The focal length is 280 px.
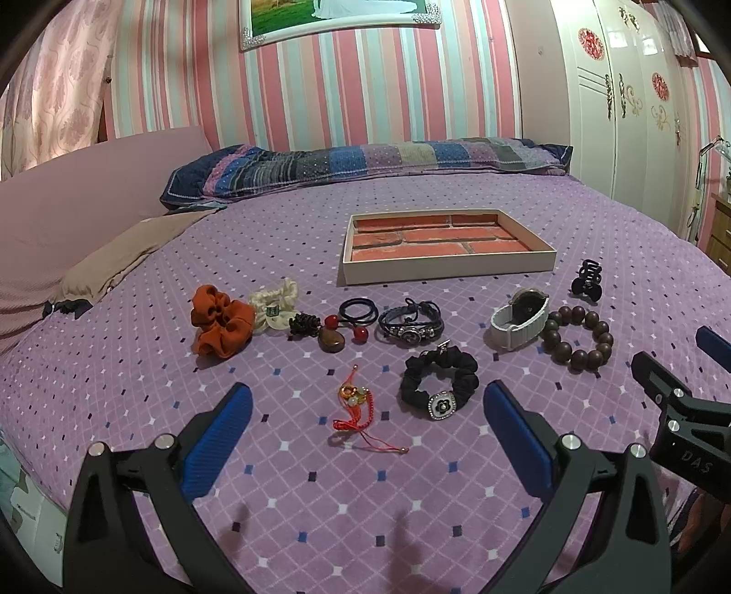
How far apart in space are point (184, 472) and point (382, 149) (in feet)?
4.509

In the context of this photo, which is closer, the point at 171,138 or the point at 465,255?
the point at 465,255

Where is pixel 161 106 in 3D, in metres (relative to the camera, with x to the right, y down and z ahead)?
(-1.369, -1.289, 1.158)

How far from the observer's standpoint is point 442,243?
1.619 feet

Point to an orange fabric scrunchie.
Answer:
[221,326]

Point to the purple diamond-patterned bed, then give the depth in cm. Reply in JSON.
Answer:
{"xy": [137, 389], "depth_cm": 24.1}

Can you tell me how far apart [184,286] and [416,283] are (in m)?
0.430

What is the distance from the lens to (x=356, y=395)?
23.6cm

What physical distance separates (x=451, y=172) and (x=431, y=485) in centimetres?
127.7

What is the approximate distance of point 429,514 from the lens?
0.148 metres

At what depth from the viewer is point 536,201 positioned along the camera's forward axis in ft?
2.375

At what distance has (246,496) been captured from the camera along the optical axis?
6.39 inches

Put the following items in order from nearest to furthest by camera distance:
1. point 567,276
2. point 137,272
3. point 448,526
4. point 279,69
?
point 448,526, point 567,276, point 137,272, point 279,69

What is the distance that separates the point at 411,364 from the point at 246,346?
0.189m

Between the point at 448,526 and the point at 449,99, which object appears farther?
the point at 449,99

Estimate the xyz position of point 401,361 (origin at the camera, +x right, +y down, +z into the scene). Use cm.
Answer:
(3.3, 5.9, 26.4)

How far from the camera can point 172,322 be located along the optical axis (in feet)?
1.169

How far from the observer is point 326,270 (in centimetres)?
44.9

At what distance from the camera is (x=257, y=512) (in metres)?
0.153
